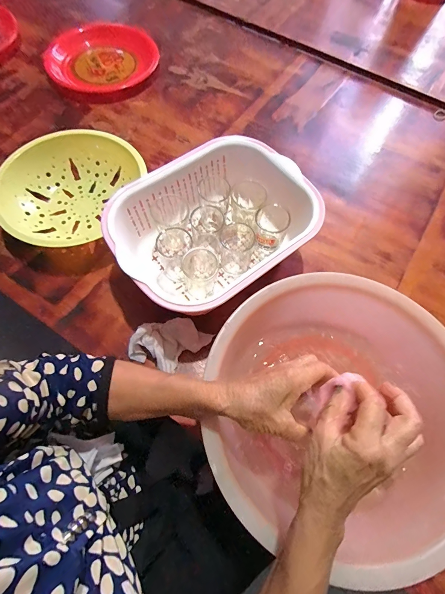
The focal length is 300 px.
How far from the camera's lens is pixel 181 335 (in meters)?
0.46

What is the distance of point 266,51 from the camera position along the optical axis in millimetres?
801

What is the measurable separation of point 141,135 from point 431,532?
80.0 cm

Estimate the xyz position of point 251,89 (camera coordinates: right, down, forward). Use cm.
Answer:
(7.0, -50.5, 73.3)

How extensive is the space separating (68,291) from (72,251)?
2.96 inches

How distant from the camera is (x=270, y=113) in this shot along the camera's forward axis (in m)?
0.70

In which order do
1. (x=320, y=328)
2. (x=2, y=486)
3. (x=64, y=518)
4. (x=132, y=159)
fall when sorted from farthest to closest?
(x=132, y=159)
(x=320, y=328)
(x=64, y=518)
(x=2, y=486)

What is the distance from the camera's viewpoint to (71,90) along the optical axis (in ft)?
2.25

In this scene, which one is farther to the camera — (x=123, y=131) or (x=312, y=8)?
(x=312, y=8)

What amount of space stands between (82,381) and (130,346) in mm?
149

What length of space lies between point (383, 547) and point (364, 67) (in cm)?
102.5

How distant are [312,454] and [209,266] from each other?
32.7cm

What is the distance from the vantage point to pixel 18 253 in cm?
51.8

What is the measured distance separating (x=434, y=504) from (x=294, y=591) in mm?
201

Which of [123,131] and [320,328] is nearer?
[320,328]

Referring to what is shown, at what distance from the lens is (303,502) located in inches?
10.01

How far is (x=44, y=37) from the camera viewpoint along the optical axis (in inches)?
28.78

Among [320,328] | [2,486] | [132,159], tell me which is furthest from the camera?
[132,159]

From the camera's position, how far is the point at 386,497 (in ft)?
1.22

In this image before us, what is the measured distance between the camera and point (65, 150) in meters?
0.57

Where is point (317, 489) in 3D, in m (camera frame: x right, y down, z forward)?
(0.080, 0.160, 0.251)

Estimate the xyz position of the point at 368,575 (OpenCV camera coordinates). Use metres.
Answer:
(0.141, 0.268, 0.290)

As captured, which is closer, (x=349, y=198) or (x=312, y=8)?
(x=349, y=198)
